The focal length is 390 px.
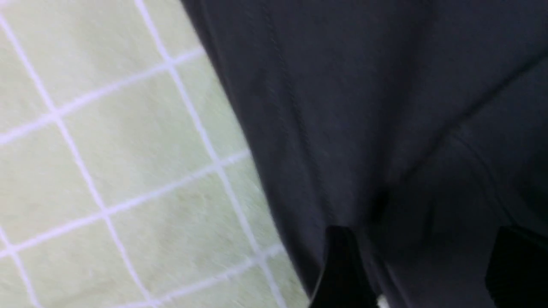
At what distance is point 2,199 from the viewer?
0.151 metres

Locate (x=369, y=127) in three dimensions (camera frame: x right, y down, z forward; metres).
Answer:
(0.034, -0.011, 0.140)

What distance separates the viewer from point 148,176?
0.483ft

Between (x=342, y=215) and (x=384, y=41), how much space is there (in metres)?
0.064

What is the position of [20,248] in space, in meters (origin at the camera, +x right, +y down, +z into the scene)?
(-0.102, 0.036, 0.155)

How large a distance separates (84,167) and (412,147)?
0.123 metres

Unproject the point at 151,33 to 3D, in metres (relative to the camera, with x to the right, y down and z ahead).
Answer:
(-0.043, -0.044, 0.135)

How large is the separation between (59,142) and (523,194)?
174 millimetres

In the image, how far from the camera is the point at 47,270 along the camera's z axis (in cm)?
15.7

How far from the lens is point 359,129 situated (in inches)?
5.51

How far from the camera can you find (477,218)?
146 millimetres

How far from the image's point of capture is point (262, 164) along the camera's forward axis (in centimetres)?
14.4

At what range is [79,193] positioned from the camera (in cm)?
14.9

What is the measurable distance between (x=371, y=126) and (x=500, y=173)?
0.051 m

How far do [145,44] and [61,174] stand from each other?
60mm

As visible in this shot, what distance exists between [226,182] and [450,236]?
0.287 ft

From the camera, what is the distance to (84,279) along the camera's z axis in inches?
6.20

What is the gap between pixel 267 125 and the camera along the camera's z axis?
0.141 meters
